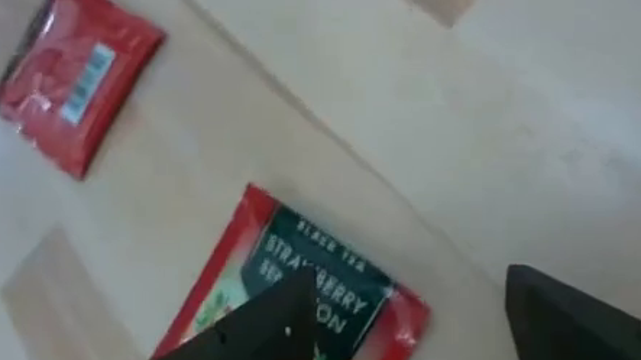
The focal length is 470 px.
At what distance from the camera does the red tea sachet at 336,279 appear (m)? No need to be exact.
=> It's about 0.13 m away.
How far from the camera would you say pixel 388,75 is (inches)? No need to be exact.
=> That's 5 in.
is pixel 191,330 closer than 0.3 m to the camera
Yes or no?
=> Yes
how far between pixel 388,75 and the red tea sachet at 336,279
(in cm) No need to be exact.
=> approx 6 cm
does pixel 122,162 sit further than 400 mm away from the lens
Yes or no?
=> No
